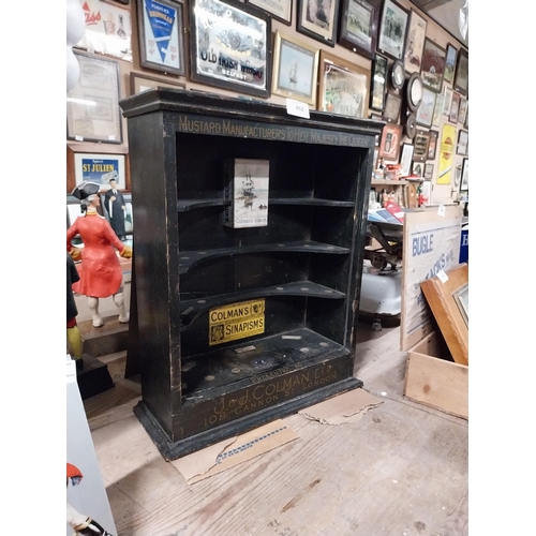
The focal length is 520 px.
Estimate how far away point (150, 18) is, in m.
1.37
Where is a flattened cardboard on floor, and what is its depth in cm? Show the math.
Position in the image: (271, 436)
Endpoints: (179, 471), (376, 398)
Size in pixels = √((376 - 179)² + (471 - 398)²) = 210 px
Physical size ≈ 44.0 cm
Depth = focal length · physical size / size in pixels = 520 · 44.0 / 210 = 109.0 cm
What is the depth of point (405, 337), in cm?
122.6
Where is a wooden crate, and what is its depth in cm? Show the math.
Position in the image: (436, 377)
Endpoints: (417, 343), (464, 418)
Size in pixels = √((464 - 417)² + (418 - 343)²) = 89 px
Physical size ≈ 20.6 cm
Depth = focal length · physical size / size in pixels = 520 · 20.6 / 89 = 120.4 cm
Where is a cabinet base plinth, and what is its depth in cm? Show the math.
Position in the image: (235, 425)
Endpoints: (153, 442), (361, 386)
Size in pixels = √((361 - 153)² + (442 - 386)²) = 215 px
Physical size ≈ 45.8 cm
Depth = focal length · physical size / size in pixels = 520 · 45.8 / 215 = 110.8 cm
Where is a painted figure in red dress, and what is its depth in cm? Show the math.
Position in the image: (98, 254)
Endpoints: (84, 182), (103, 324)
Size in pixels = √((103 - 84)² + (324 - 182)²) = 143 px
Physical size ≈ 34.1 cm
Depth = focal length · physical size / size in pixels = 520 · 34.1 / 143 = 124.0 cm
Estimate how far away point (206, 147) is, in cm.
113.9
